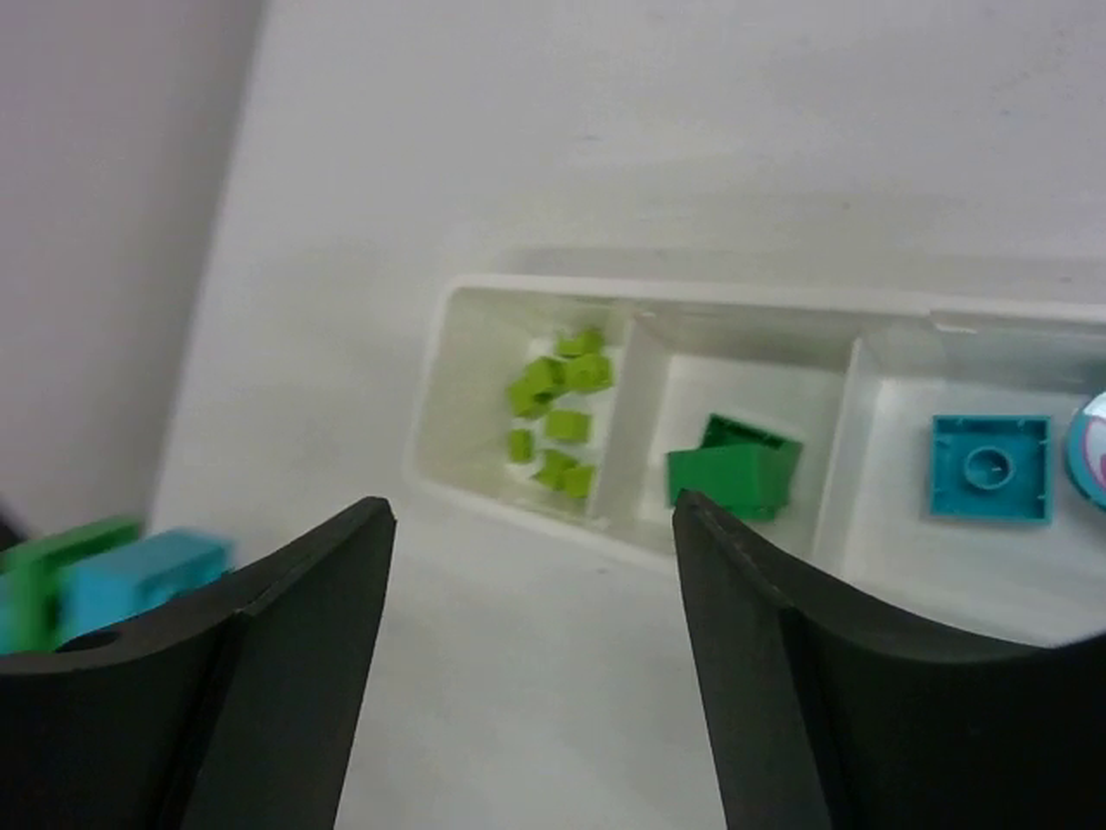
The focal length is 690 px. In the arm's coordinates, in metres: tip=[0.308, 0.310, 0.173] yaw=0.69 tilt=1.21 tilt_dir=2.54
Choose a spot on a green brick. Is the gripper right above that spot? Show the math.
Green brick: at (565, 424)
Going straight down, the gripper lands at: (774, 542)
Error right in the image ≈ -0.082 m
Error up in the image ≈ 0.056 m
Image right, in the arm's axes = (cos(yaw), sin(yaw)) = (cos(0.69), sin(0.69)) = (0.771, 0.637)
Image up, in the arm's axes = (-sin(yaw), cos(yaw)) = (-0.637, 0.771)
Move = error right * image right + error up * image up = -0.082 * (0.771, 0.637) + 0.056 * (-0.637, 0.771) = (-0.099, -0.009) m
New position = tip + move = (0.308, 0.310) + (-0.099, -0.009) = (0.209, 0.301) m
Distance to move = sqrt((-0.099)^2 + (-0.009)^2) = 0.099 m
Lined up (within 0.02 m)? 0.099 >= 0.02, so no
